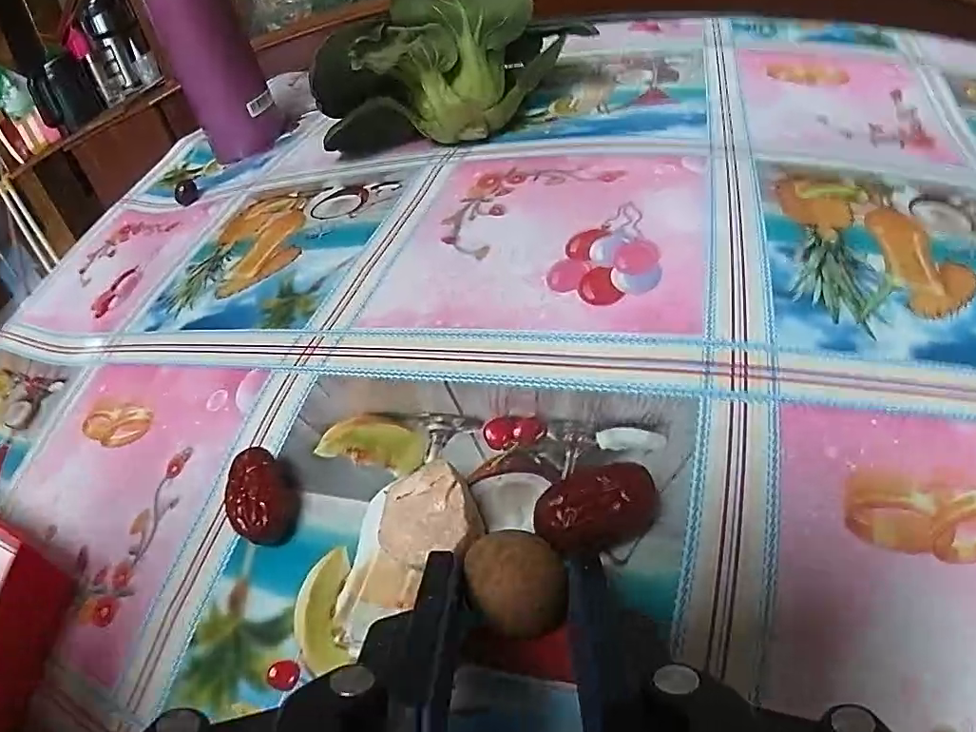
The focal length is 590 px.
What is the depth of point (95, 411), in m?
0.216
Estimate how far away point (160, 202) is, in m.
0.366
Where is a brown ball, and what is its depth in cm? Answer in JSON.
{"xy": [517, 583], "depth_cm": 11.3}
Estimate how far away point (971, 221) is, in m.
0.182
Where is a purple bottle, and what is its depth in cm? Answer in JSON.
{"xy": [195, 38], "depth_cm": 30.7}
